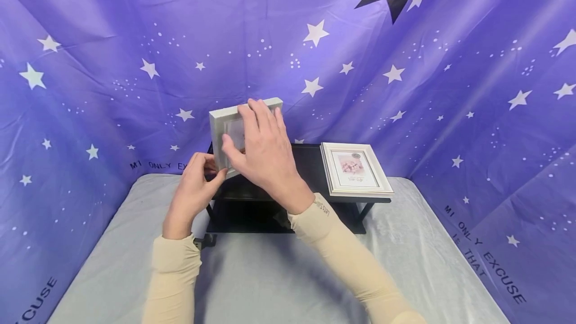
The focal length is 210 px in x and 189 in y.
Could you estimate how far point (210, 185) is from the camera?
413 millimetres

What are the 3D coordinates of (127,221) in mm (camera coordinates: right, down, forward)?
(-450, 190, 599)

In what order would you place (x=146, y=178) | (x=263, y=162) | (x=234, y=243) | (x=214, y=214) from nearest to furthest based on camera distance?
(x=263, y=162) < (x=234, y=243) < (x=214, y=214) < (x=146, y=178)

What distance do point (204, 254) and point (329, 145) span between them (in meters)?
0.476

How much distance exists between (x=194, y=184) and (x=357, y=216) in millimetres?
503

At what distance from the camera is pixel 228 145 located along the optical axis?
1.109 feet

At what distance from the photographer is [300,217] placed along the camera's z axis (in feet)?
1.073

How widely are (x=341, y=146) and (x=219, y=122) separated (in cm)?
37.9

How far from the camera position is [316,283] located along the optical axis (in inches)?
20.30

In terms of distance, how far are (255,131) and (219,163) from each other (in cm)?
14.8

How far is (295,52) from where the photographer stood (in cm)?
48.3

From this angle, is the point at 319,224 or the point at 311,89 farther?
the point at 311,89

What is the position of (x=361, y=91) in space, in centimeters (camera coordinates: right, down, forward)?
(21.1, -21.8, 58.0)

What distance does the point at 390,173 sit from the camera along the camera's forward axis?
0.808 metres

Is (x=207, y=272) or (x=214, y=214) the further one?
(x=214, y=214)

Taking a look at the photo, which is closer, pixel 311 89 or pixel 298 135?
pixel 311 89

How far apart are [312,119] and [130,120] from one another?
1.689 feet

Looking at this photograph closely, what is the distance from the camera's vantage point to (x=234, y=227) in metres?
0.627

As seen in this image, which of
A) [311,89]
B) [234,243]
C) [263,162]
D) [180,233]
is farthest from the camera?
[234,243]

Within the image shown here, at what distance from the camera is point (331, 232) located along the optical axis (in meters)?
0.338

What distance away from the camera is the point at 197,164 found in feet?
1.325

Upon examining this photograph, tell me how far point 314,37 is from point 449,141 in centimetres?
53.3

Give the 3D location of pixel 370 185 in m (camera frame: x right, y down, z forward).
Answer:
(0.209, 0.064, 0.512)
